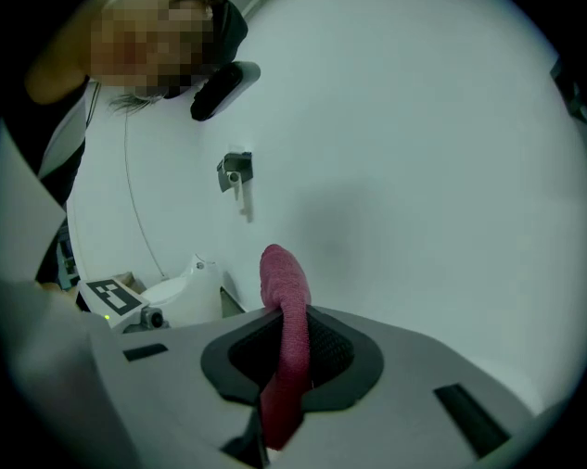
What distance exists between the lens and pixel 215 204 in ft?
3.39

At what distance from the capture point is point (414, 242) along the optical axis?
0.22m

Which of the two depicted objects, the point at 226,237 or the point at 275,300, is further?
the point at 226,237

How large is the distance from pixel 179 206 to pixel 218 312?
1.11m

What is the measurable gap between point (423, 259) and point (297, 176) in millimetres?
374

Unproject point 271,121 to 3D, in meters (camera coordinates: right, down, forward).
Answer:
(-0.082, -0.412, 0.432)

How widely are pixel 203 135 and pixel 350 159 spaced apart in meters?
1.61

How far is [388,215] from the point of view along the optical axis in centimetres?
24.7

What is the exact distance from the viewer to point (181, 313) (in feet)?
2.24

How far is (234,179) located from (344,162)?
45.2cm

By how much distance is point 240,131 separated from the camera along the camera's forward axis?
597 mm

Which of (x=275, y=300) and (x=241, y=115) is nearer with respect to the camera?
(x=275, y=300)

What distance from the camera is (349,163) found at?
0.927ft

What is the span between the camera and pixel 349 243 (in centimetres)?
32.3

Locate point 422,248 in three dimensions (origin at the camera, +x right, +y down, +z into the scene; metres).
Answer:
(0.241, 0.027, 0.208)

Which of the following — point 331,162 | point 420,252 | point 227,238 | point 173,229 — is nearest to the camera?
point 420,252

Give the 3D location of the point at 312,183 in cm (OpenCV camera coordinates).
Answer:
(5.0, -13.7, 36.7)

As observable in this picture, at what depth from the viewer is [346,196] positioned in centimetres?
30.5

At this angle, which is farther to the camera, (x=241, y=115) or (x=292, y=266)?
(x=241, y=115)

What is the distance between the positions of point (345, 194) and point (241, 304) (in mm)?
1178

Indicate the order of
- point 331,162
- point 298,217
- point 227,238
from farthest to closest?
point 227,238 > point 298,217 > point 331,162

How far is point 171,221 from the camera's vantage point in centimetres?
114.9

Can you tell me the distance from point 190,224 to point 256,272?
107.4cm
